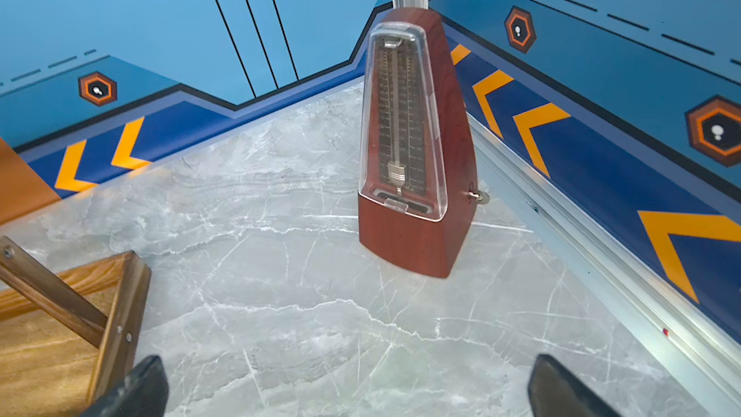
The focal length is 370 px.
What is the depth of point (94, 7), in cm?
44.4
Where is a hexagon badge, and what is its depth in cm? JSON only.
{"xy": [724, 126], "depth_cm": 23.1}
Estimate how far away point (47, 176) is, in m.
0.533
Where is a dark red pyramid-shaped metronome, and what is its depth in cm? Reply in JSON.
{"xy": [419, 180], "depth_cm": 28.2}
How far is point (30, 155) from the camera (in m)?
0.508
